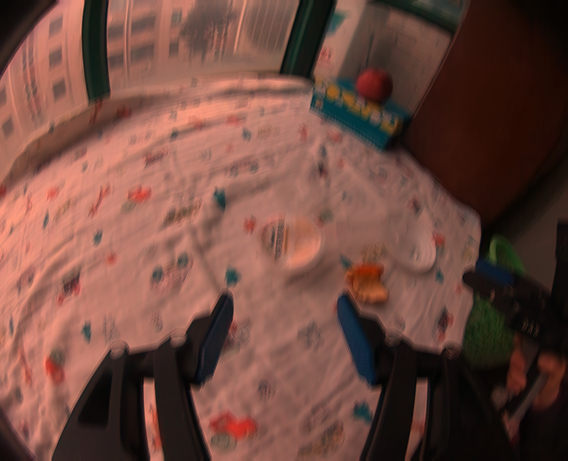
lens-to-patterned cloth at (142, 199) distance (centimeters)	23.6
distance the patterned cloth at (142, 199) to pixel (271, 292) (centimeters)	20.1
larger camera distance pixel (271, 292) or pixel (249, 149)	pixel (249, 149)
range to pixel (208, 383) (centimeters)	14.8
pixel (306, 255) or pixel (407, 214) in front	pixel (306, 255)
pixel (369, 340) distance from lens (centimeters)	7.4
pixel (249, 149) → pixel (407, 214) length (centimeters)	26.9
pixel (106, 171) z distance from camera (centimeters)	24.8
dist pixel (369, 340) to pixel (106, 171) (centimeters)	38.8
